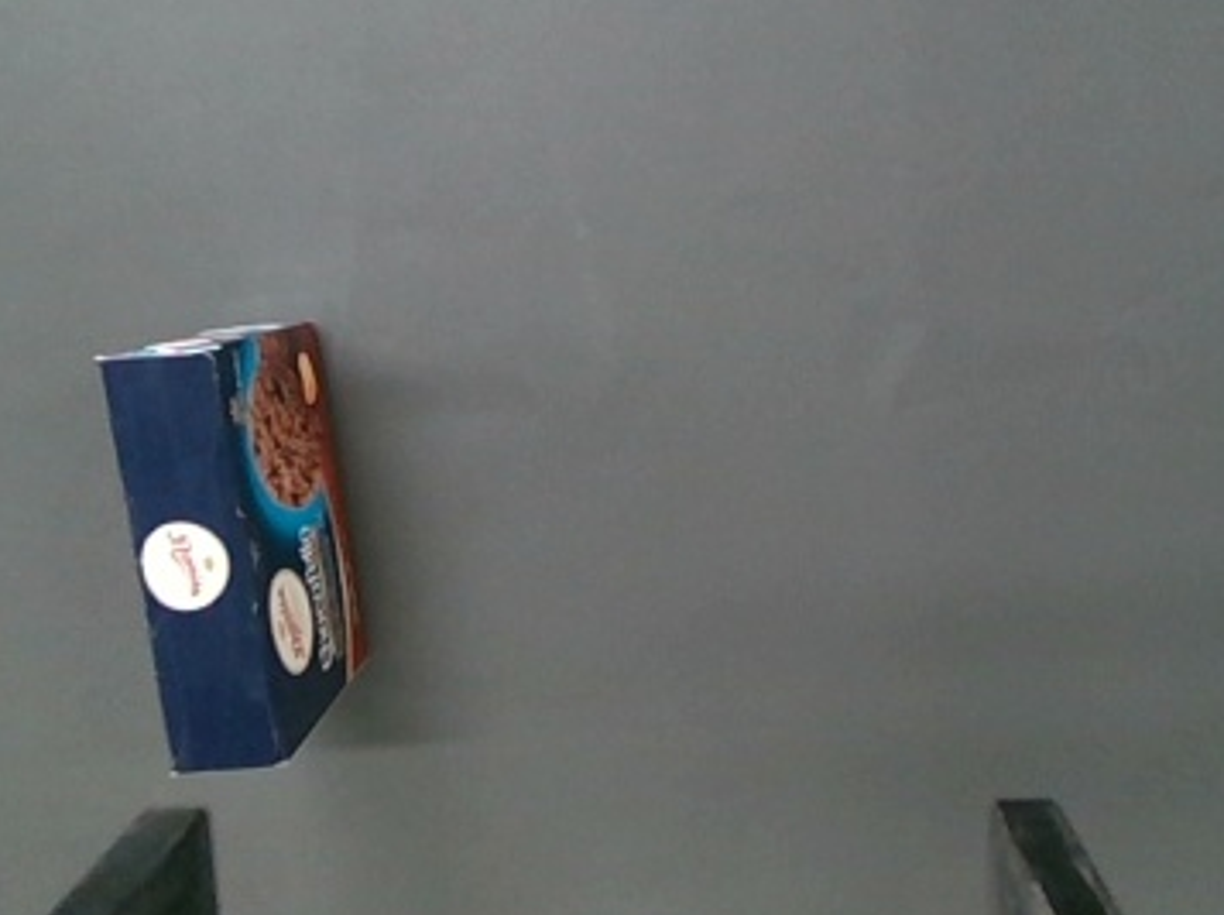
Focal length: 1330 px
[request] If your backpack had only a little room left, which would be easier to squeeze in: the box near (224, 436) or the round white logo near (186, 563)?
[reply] the round white logo
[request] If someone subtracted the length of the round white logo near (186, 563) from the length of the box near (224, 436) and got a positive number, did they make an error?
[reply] no
